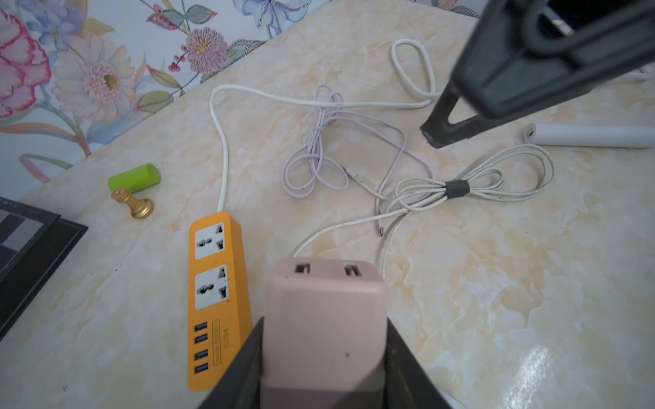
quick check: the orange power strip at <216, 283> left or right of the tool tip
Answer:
I'd say left.
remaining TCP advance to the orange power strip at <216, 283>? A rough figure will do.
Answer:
Roughly 11 cm.
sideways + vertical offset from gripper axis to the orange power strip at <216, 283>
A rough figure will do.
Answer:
It's 11 cm to the left and 9 cm down.
